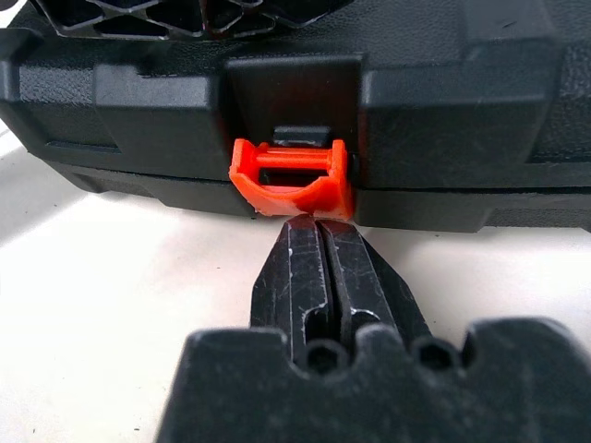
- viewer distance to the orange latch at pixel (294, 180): 86 millimetres.
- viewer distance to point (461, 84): 68 millimetres.
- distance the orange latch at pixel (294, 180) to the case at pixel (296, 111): 16 millimetres.
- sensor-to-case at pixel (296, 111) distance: 86 millimetres.
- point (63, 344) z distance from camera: 122 millimetres.
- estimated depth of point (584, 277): 101 millimetres.
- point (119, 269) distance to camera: 135 millimetres.
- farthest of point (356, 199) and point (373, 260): Point (356, 199).
